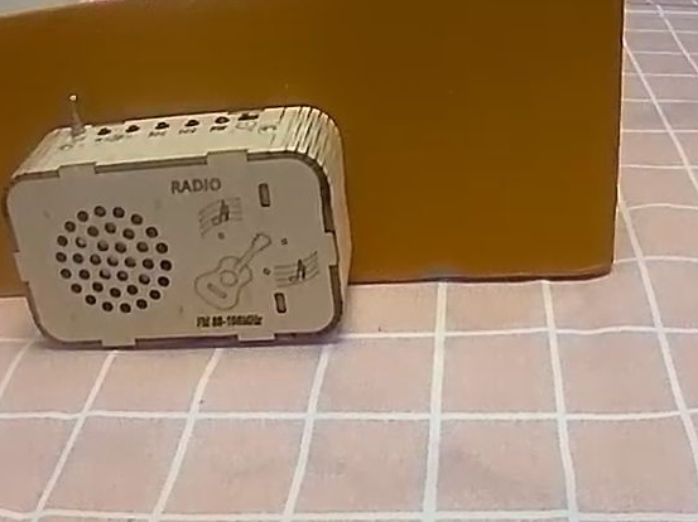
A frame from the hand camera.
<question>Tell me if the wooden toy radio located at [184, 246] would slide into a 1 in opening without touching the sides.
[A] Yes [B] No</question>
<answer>B</answer>
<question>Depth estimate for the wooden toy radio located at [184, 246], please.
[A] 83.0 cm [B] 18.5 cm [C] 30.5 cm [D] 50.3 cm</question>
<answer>C</answer>
